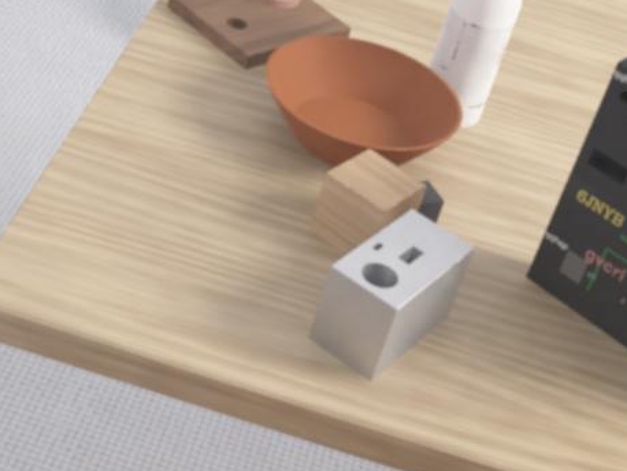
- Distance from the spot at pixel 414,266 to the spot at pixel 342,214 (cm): 9.7
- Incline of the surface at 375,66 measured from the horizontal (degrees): 56
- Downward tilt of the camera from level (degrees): 37
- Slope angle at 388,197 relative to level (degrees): 1
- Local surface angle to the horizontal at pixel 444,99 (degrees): 58
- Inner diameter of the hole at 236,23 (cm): 1.9
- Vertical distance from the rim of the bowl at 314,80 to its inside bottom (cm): 3.9
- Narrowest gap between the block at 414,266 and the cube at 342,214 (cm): 1.6
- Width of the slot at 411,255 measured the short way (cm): 0.9
